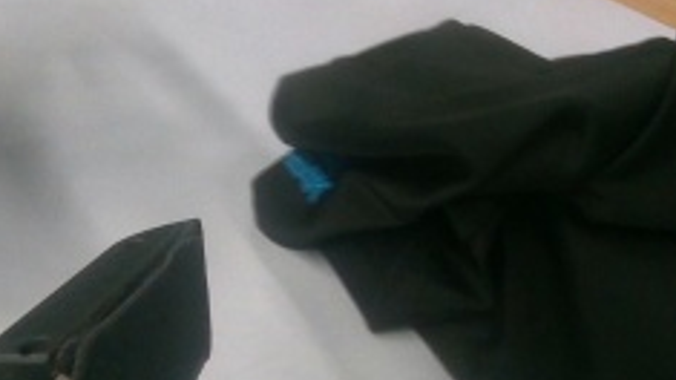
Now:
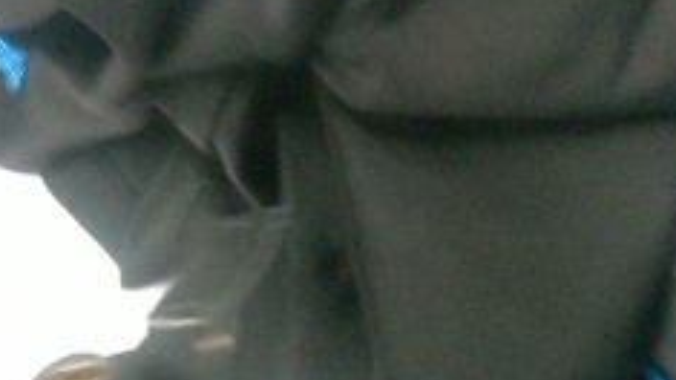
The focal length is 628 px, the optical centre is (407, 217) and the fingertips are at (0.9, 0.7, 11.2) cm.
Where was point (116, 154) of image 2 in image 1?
[371, 240]
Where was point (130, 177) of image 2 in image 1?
[375, 261]
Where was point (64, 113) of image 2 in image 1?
[363, 211]
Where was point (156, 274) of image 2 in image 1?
[397, 323]
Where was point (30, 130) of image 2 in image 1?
[325, 220]
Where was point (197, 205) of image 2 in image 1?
[429, 278]
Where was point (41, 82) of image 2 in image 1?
[352, 190]
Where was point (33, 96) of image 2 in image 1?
[337, 198]
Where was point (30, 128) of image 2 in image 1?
[326, 218]
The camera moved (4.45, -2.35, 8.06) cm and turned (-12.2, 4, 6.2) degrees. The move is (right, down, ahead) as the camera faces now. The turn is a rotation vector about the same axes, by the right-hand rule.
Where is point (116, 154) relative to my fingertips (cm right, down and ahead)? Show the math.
Match in image 1: (371, 240)
Lens distortion: small
Without the rotation = (371, 240) rotated by (12.2, -4, -6.2) degrees = (321, 111)
Shift in x = 321 - 116 = 205 px
Pixels from centre = 321 - 407 = -86 px
Depth = (focal length × move right - pixels from centre × move ahead) / shift = (628 × 4.45 - (-86) × 8.06) / 205 = (2794.6 - (-693.16)) / 205 = 3487.76 / 205 = 17.0 cm
Right of the camera = (x - centre x) × depth / focal length = (116 - 407) × 17.0 / 628 = -7.9 cm
Down from the camera = (y - centre y) × depth / focal length = (154 - 217) × 17.0 / 628 = -1.7 cm
From the fingertips = (right, down, depth) - fingertips = (-7.9, -1.7, 17.0) - (0.9, 0.7, 11.2) = (-8.8, -2.4, 5.8) cm
Would closing now pinch that exact spot? no
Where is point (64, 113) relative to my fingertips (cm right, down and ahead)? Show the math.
Match in image 1: (363, 211)
Lens distortion: small
Without the rotation = (363, 211) rotated by (12.2, -4, -6.2) degrees = (309, 82)
Shift in x = 309 - 64 = 245 px
Pixels from centre = 309 - 407 = -98 px
Depth = (focal length × move right - pixels from centre × move ahead) / shift = (628 × 4.45 - (-98) × 8.06) / 245 = (2794.6 - (-789.88)) / 245 = 3584.48 / 245 = 14.6 cm
Right of the camera = (x - centre x) × depth / focal length = (64 - 407) × 14.6 / 628 = -8.0 cm
Down from the camera = (y - centre y) × depth / focal length = (113 - 217) × 14.6 / 628 = -2.4 cm
From the fingertips = (right, down, depth) - fingertips = (-8.0, -2.4, 14.6) - (0.9, 0.7, 11.2) = (-8.9, -3.1, 3.4) cm
Would closing now pinch that exact spot? no
